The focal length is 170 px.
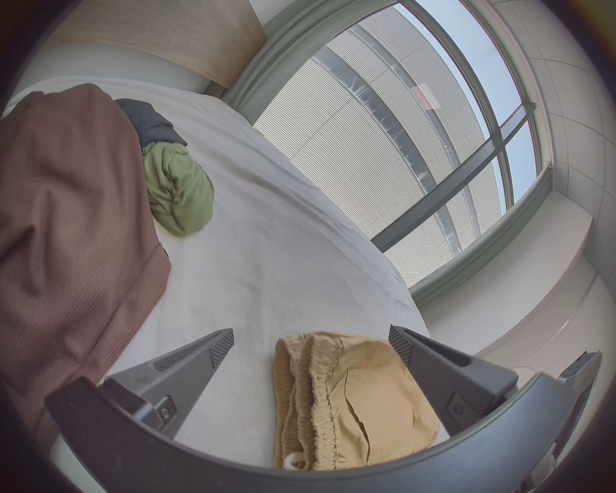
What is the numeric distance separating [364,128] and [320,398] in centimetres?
130.6

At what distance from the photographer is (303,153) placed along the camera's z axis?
104.8 centimetres

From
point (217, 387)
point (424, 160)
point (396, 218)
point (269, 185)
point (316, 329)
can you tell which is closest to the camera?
point (217, 387)

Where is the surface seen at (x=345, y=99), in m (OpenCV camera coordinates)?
(0.245, -0.952, 0.846)

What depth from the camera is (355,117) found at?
90.8cm

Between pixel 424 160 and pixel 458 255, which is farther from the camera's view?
pixel 458 255

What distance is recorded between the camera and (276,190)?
1.393 ft

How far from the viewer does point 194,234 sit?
17.2cm

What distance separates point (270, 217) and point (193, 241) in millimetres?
173

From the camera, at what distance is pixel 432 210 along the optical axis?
3.778ft

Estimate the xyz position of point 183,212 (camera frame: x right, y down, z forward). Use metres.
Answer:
(-0.133, -0.037, 0.150)

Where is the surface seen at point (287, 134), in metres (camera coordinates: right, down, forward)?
(-0.131, -0.745, 0.968)

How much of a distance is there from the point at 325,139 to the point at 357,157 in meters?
0.258

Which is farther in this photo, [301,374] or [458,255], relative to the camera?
[458,255]

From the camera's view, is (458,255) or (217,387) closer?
(217,387)

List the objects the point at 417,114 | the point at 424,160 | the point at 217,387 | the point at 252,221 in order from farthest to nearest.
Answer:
the point at 424,160
the point at 417,114
the point at 252,221
the point at 217,387

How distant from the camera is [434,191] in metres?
1.167

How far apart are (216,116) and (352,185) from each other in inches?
38.64

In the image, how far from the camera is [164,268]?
0.119 m

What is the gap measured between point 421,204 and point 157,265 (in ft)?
5.284

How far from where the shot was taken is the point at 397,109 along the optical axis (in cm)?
81.4

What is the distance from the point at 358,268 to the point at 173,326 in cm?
51.3

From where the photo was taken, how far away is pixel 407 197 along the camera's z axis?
1.227 m
